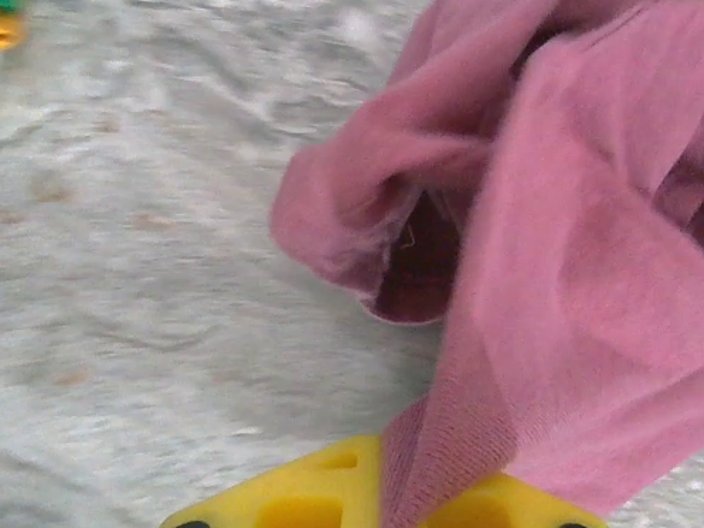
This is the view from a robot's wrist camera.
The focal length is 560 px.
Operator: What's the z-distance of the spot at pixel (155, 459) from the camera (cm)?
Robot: 19.1
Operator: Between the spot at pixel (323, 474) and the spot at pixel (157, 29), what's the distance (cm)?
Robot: 22.3
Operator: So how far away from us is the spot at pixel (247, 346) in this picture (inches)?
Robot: 7.9
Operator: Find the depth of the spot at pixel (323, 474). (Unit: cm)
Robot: 7.6
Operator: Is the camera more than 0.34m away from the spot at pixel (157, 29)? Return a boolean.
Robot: false
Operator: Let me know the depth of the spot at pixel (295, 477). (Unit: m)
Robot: 0.076
